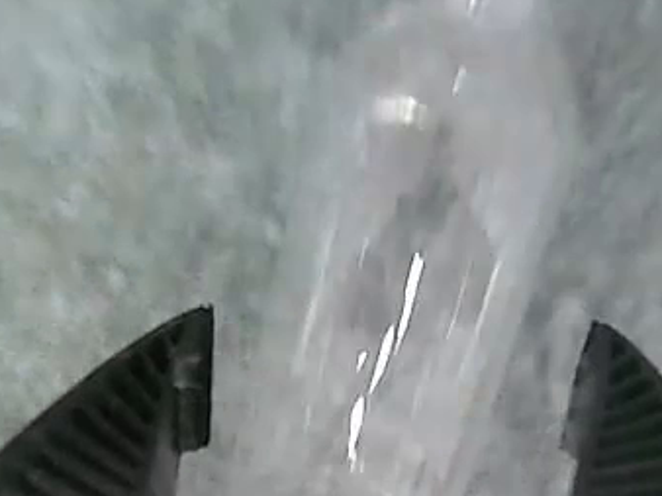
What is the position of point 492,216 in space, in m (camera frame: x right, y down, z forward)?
(0.031, -0.006, 0.168)

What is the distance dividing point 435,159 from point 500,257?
24 millimetres

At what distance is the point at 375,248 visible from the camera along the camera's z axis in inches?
6.65

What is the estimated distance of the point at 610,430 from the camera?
0.359 ft

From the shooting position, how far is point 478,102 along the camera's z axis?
6.30 inches

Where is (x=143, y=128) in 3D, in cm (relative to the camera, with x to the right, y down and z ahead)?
(-3.4, -2.2, 15.9)

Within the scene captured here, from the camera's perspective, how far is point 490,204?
6.58 inches

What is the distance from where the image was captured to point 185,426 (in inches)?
4.71

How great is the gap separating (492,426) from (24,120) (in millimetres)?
112

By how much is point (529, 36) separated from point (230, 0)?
0.054 meters

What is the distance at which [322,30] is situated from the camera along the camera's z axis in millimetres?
155

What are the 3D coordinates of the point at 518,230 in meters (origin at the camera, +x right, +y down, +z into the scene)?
(0.036, -0.003, 0.171)

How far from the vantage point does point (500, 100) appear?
0.527 ft

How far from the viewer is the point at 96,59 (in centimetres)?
15.4

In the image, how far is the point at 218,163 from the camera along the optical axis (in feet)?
0.532

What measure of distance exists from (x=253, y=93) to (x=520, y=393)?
83mm

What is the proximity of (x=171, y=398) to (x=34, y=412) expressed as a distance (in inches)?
2.91
